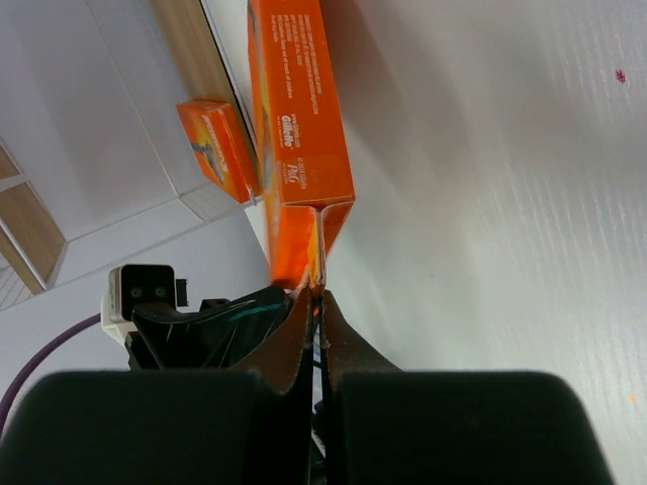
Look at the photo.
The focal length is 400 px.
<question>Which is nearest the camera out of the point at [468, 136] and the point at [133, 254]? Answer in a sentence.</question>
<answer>Of the point at [468, 136] and the point at [133, 254], the lower depth value goes to the point at [468, 136].</answer>
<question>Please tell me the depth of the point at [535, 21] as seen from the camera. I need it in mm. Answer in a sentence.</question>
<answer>From the lens, the point at [535, 21] is about 123 millimeters away.</answer>
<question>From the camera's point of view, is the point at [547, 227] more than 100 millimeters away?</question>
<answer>Yep</answer>
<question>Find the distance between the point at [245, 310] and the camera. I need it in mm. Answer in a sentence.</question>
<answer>The distance between the lens and the point at [245, 310] is 198 millimeters.</answer>
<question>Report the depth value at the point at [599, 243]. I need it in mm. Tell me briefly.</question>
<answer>The depth of the point at [599, 243] is 137 millimeters.</answer>
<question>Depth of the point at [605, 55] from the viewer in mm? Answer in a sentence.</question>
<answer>The point at [605, 55] has a depth from the camera of 111 millimeters.</answer>
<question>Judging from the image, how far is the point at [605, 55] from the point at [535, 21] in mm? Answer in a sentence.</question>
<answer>In the real scene, the point at [605, 55] and the point at [535, 21] are separated by 24 millimeters, point to point.</answer>
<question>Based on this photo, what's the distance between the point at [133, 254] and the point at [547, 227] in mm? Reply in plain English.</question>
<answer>Straight-line distance, the point at [133, 254] to the point at [547, 227]: 557 millimeters.</answer>
